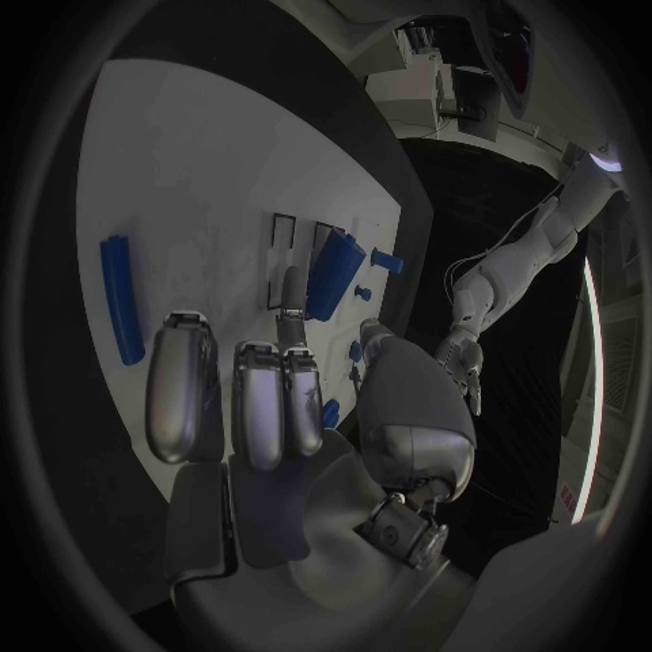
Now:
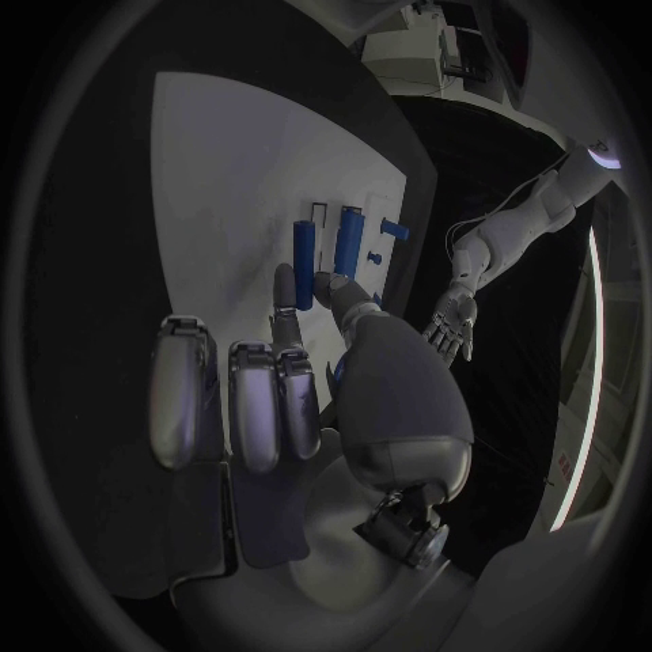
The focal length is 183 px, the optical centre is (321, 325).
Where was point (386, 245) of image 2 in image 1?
[377, 279]
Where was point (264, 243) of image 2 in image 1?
[210, 262]
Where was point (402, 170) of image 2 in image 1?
[397, 199]
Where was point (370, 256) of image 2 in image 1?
[357, 290]
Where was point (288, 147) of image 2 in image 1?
[250, 145]
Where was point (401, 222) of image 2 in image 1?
[395, 253]
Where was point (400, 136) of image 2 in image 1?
[394, 160]
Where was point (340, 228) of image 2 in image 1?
[315, 251]
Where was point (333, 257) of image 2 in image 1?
[306, 287]
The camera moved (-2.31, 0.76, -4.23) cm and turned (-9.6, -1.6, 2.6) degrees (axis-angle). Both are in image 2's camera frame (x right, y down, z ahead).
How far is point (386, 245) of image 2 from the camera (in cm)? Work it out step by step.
In image 1: (377, 279)
Lens distortion: too large to triangulate
Depth ≈ 32.7 cm
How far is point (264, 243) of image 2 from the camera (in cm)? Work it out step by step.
In image 1: (210, 262)
Lens distortion: too large to triangulate
Depth ≈ 14.0 cm
